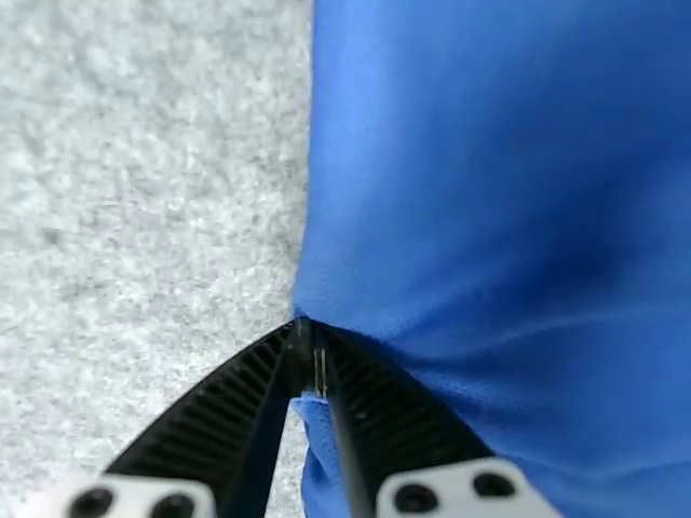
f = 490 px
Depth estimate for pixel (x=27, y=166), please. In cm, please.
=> 9.2 cm.
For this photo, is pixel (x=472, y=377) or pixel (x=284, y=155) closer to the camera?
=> Pixel (x=284, y=155).
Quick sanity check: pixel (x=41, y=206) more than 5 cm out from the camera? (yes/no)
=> Yes.
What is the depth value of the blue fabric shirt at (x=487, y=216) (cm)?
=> 9.4 cm.
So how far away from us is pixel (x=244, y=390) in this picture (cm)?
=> 10.0 cm.
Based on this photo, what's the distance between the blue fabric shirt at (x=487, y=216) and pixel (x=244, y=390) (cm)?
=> 5.9 cm.
